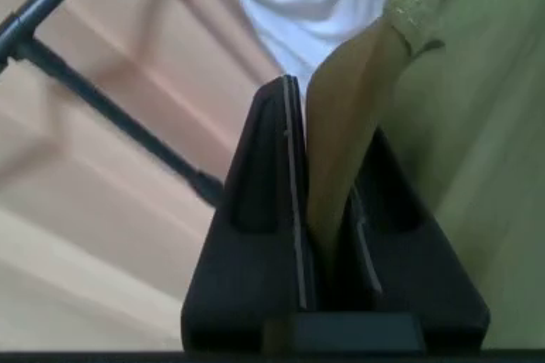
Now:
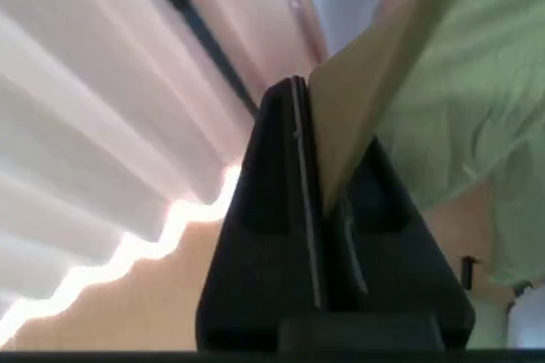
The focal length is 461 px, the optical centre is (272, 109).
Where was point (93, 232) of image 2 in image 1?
out of view
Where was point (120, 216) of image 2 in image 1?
out of view
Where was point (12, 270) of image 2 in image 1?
out of view
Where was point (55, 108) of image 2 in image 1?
[140, 319]
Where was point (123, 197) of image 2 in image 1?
out of view
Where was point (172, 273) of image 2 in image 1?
out of view
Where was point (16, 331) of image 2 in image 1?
out of view
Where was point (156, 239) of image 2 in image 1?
out of view
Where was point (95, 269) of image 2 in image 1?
out of view
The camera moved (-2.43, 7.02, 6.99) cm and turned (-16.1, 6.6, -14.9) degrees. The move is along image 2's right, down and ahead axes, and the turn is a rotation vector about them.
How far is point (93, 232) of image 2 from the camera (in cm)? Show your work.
Same point in image 1: out of view, so can't triangulate
Estimated depth ≈ 119.7 cm
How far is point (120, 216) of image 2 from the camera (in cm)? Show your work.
Same point in image 1: out of view, so can't triangulate
Estimated depth ≈ 121.7 cm
